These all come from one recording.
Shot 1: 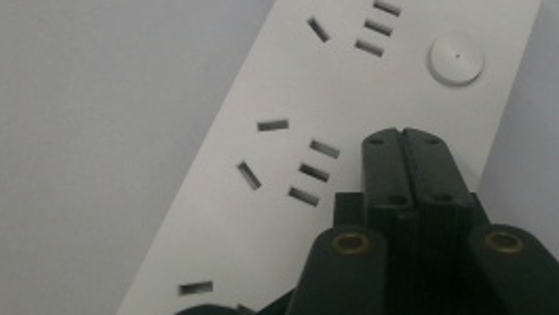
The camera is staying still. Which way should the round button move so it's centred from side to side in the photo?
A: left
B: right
A
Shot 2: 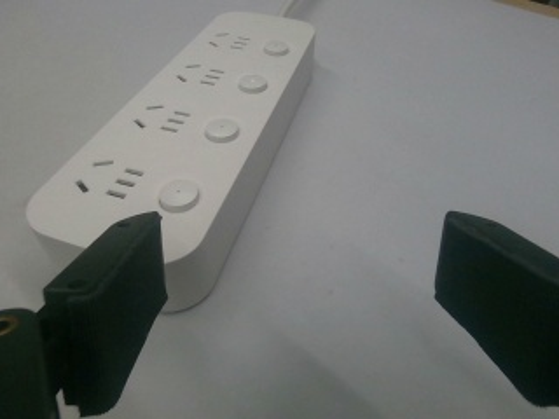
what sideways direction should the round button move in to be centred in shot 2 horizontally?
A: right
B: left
A
